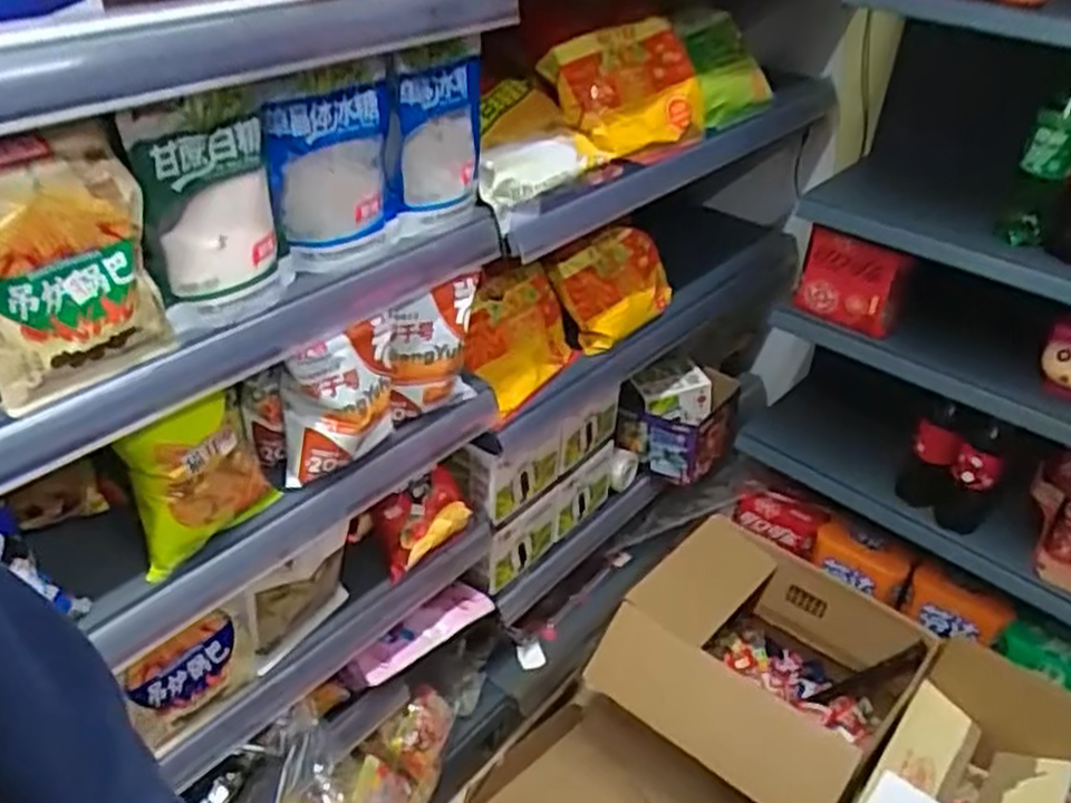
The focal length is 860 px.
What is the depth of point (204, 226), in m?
0.693
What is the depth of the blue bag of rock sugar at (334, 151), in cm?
79.7
